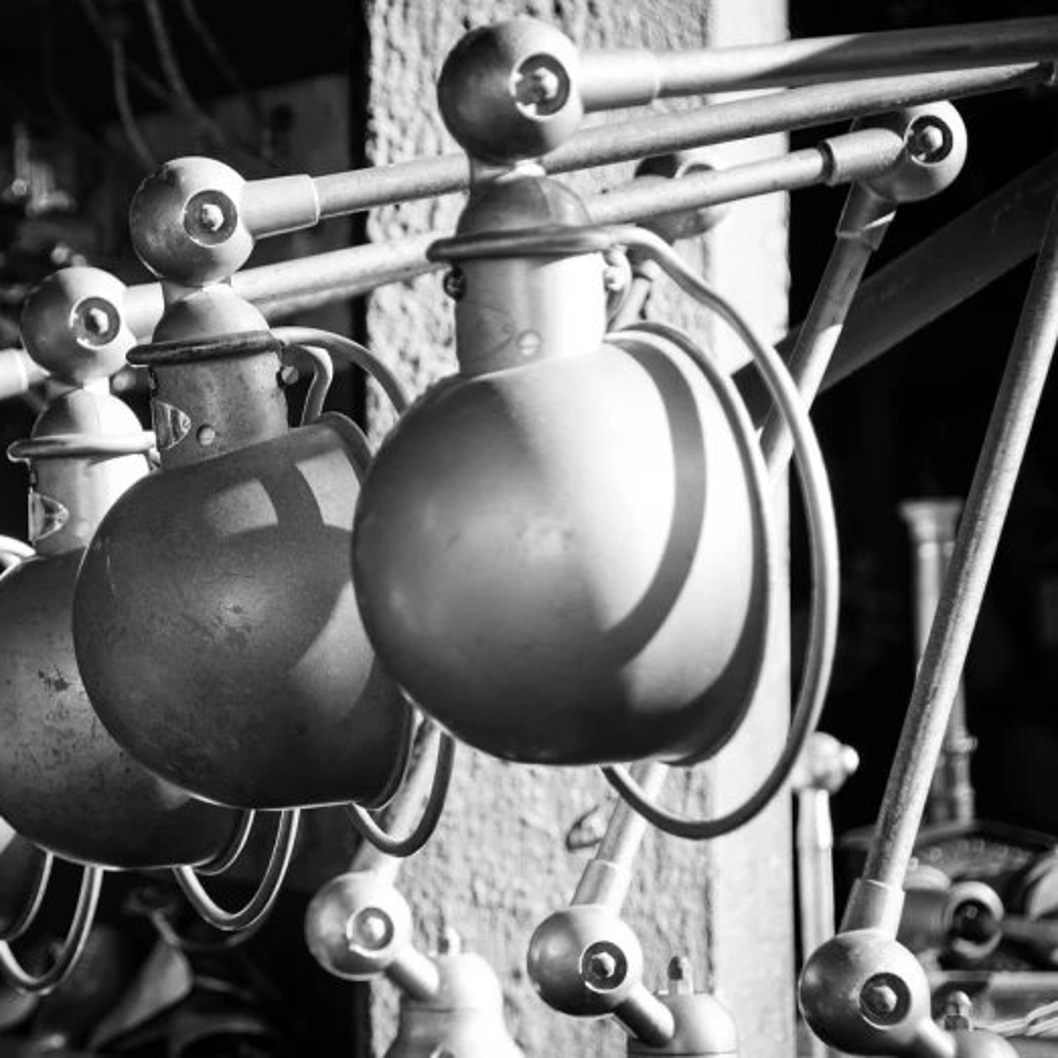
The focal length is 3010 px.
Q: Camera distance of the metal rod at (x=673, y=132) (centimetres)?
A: 118.5 centimetres
